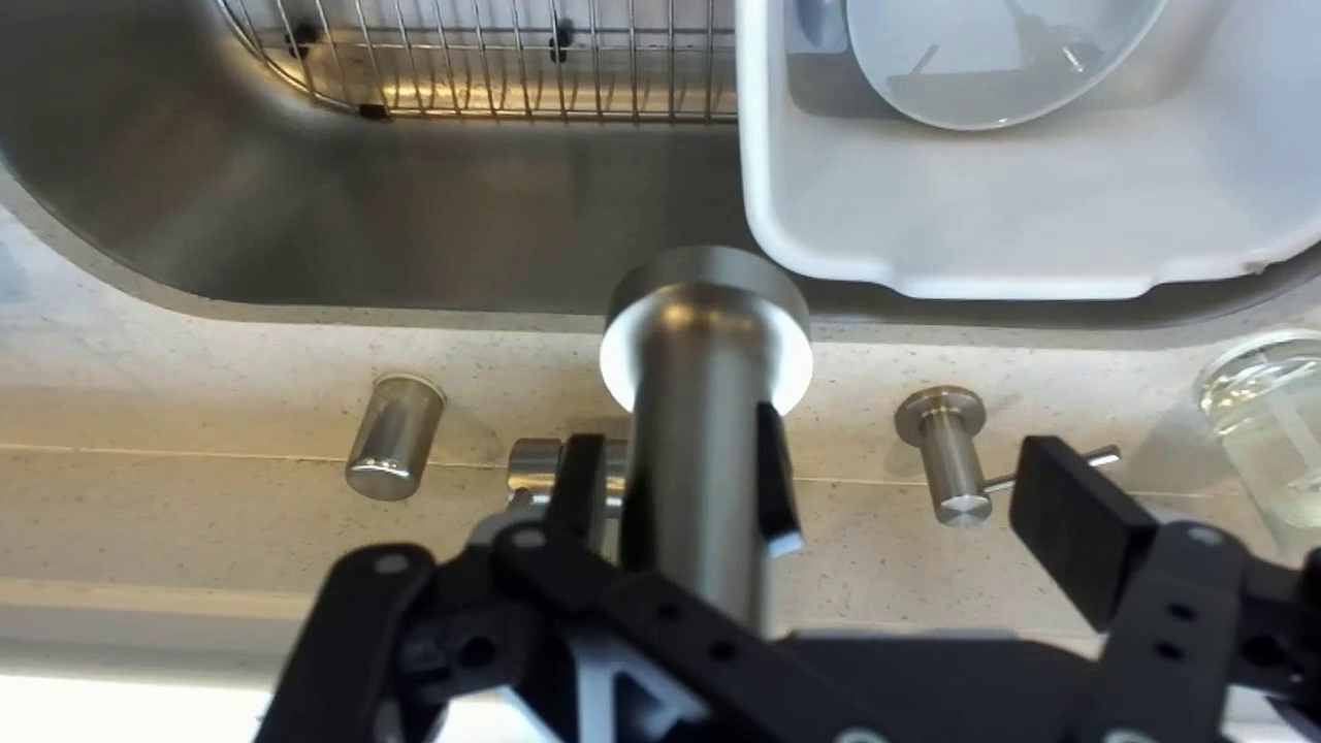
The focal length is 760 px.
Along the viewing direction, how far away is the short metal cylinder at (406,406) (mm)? 452mm.
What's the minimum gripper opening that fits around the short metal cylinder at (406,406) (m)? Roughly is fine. 0.04m.
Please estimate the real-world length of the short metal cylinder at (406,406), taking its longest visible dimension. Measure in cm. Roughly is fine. 8cm.
